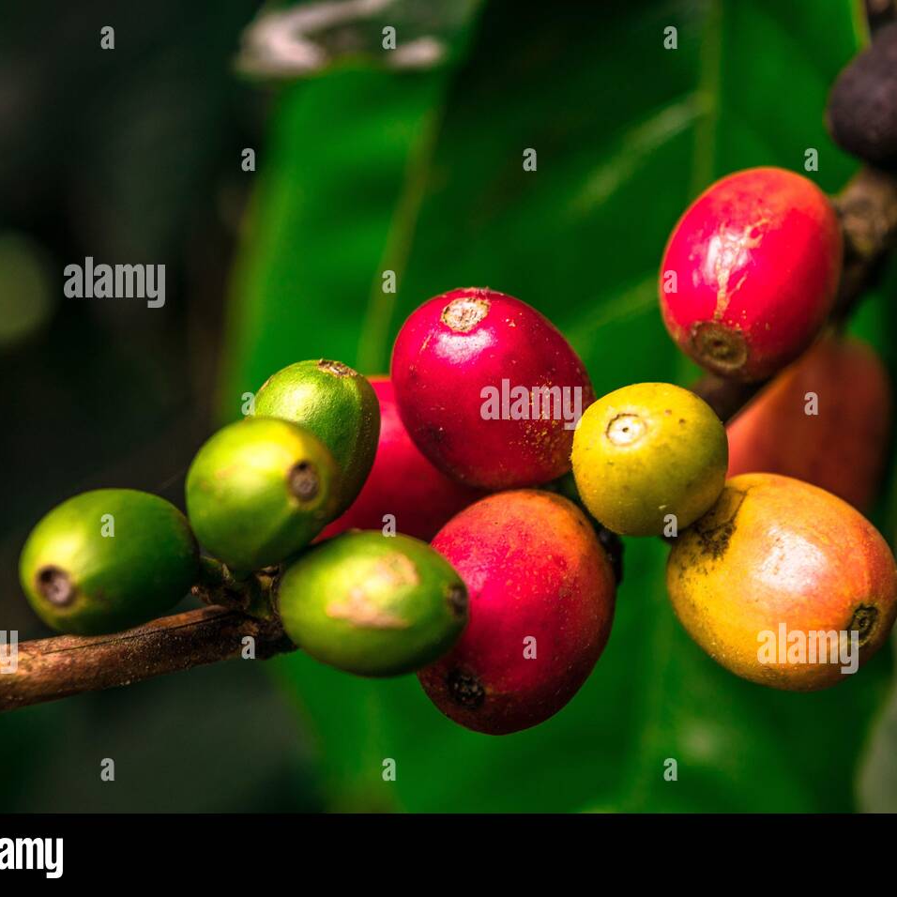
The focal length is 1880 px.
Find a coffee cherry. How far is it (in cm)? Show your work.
Pixel: (523, 612)
Edges: (498, 734), (544, 492)
Apparent span = √((544 - 498)² + (734 - 492)²) = 246 px
True span ≈ 1.6 cm
Depth = focal length · true span / apparent span = 1880 · 1.6 / 246 = 12.2 cm
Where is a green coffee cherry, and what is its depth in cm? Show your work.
Pixel: (372, 604)
Edges: (278, 597), (465, 609)
Apparent span = √((465 - 278)² + (609 - 597)²) = 187 px
True span ≈ 1.1 cm
Depth = focal length · true span / apparent span = 1880 · 1.1 / 187 = 11.1 cm
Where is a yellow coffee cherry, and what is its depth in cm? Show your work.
Pixel: (648, 459)
Edges: (583, 502), (717, 417)
Apparent span = √((717 - 583)² + (502 - 417)²) = 159 px
True span ≈ 1.1 cm
Depth = focal length · true span / apparent span = 1880 · 1.1 / 159 = 13.0 cm
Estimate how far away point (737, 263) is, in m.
0.136
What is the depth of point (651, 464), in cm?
12.2
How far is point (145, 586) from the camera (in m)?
0.115
